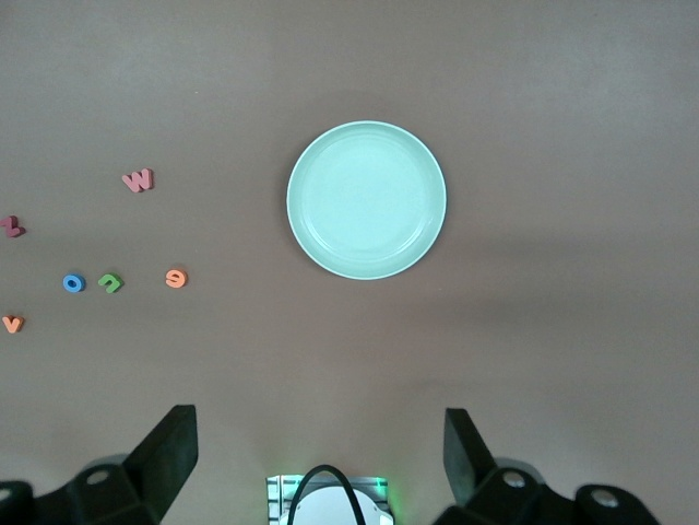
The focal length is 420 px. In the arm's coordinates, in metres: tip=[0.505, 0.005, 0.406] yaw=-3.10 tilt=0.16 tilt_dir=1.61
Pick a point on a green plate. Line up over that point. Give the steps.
Green plate: at (366, 198)
Going straight down, the gripper lands at: (340, 226)
Gap right in the picture ≈ 0.034 m
Gap up in the picture ≈ 0.036 m
Picture right, in the arm's axes = (cos(yaw), sin(yaw)) = (cos(-3.10), sin(-3.10)) = (-0.999, -0.042)
Picture up, in the arm's axes = (-sin(yaw), cos(yaw)) = (0.042, -0.999)
Move = gap right × picture right + gap up × picture up = 0.034 × (-0.999, -0.042) + 0.036 × (0.042, -0.999) = (-0.032, -0.037) m
Goal = tip + move = (0.505, 0.005) + (-0.032, -0.037) = (0.473, -0.032) m
Distance to move = √((-0.032)² + (-0.037)²) = 0.049 m
Lined up before moving (within 0.02 m)? 0.049 ≥ 0.02, so no
